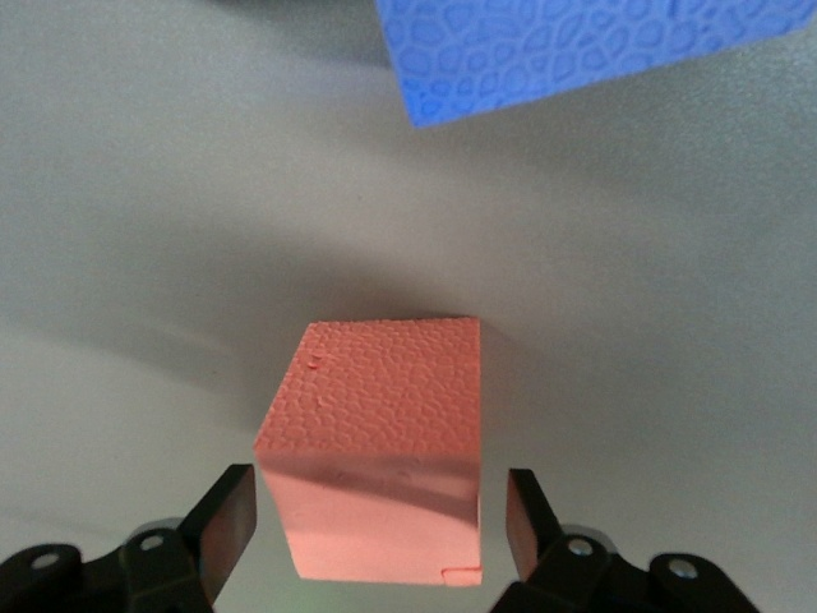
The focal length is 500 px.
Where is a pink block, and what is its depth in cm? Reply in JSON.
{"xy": [367, 443], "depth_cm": 12.7}
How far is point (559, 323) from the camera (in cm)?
16.9
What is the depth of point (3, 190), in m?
0.16
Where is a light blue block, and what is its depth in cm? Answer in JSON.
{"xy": [466, 56], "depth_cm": 7.4}
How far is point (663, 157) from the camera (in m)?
0.14
